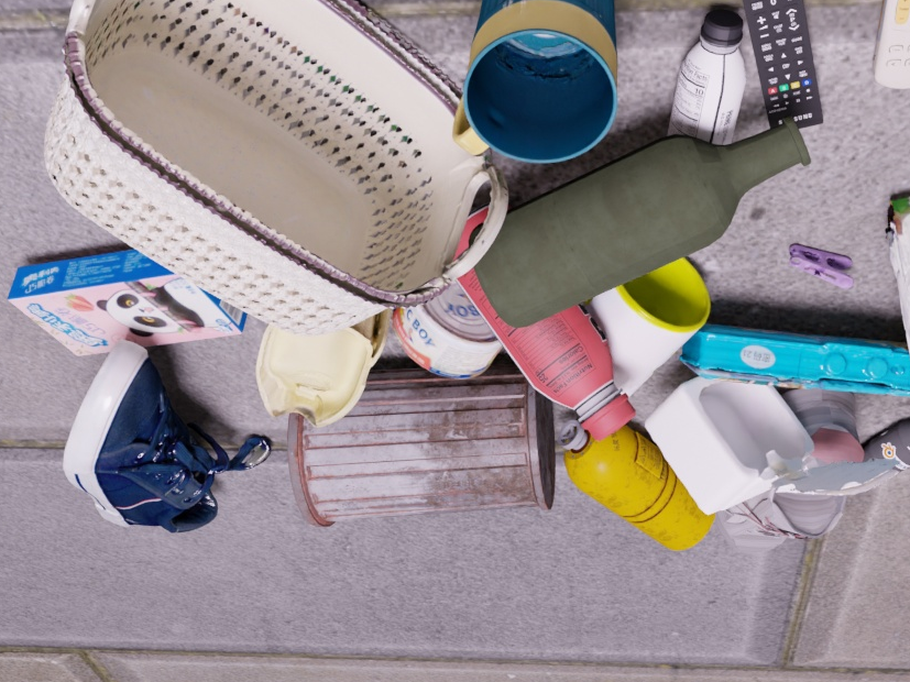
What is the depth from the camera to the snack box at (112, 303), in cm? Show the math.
Edges: (8, 295), (245, 322)
Actual size across the view ≈ 18.5 cm
Size in pixels = sqrt((245 - 8)^2 + (322 - 295)^2) = 239 px
Focal length ≈ 1010 px
Depth = focal length * actual size / size in pixels = 1010 * 18.5 / 239 = 78.2 cm
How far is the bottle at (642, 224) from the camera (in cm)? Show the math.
Edges: (480, 284), (804, 140)
Actual size across the view ≈ 21.6 cm
Size in pixels = sqrt((804 - 480)^2 + (284 - 140)^2) = 355 px
Depth = focal length * actual size / size in pixels = 1010 * 21.6 / 355 = 61.5 cm
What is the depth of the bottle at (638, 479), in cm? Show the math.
Edges: (564, 442), (705, 536)
Actual size across the view ≈ 15.0 cm
Size in pixels = sqrt((705 - 564)^2 + (536 - 442)^2) = 169 px
Depth = focal length * actual size / size in pixels = 1010 * 15.0 / 169 = 89.6 cm
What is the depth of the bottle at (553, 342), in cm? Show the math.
Edges: (468, 219), (619, 430)
Actual size across the view ≈ 17.9 cm
Size in pixels = sqrt((619 - 468)^2 + (430 - 219)^2) = 259 px
Depth = focal length * actual size / size in pixels = 1010 * 17.9 / 259 = 69.8 cm
